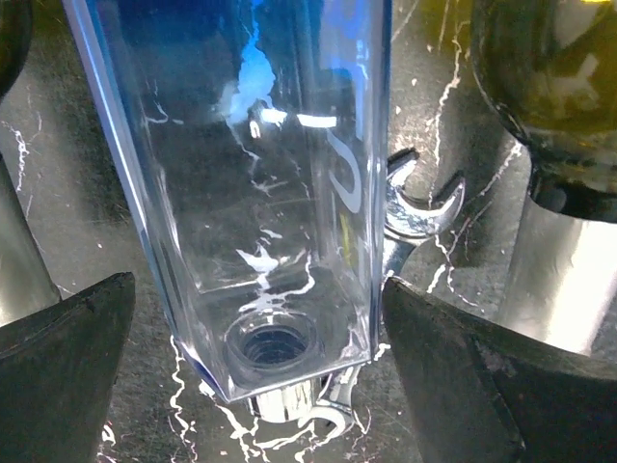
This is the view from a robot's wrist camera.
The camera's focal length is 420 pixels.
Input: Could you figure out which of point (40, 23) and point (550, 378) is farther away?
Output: Point (40, 23).
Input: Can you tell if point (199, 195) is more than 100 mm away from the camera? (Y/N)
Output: Y.
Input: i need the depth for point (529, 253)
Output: Roughly 128 mm.
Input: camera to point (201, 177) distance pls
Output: Roughly 157 mm.
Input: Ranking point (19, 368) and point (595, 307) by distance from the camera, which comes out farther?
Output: Point (595, 307).
